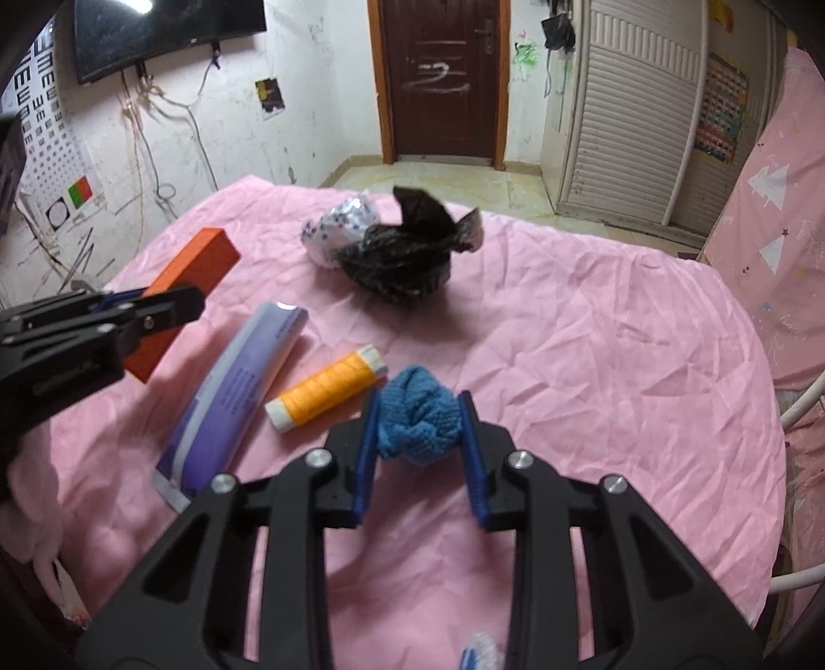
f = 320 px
Determine the physical width of the blue knitted ball.
=> To fit around the blue knitted ball, the fingers should spread 2.8 centimeters.
Depth-wise, which is further back, the black bag or the blue knitted ball?
=> Of the two, the black bag and the blue knitted ball, the farther is the black bag.
What is the direct line distance between the black bag at [400, 255] and the tube at [235, 397]?
=> distance from the black bag to the tube is roughly 10.1 centimeters
Distance from the spool at [325, 389] to the box at [188, 273]?
=> The spool lies at a distance from the box of about 9.4 centimeters.
Range to the cloth?
=> From the viewpoint of this photo, the cloth is 14.3 centimeters away.
